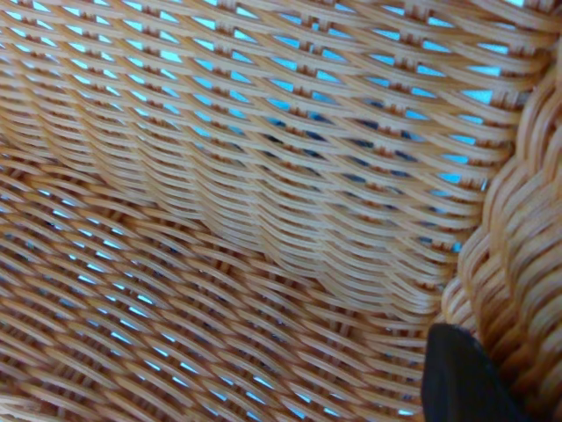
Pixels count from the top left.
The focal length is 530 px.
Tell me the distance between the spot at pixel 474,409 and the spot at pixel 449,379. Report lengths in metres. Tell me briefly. The distance is about 0.011 meters.
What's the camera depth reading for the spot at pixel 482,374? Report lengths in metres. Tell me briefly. 0.099 meters or so.
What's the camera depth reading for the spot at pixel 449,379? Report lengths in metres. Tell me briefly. About 0.100 meters.
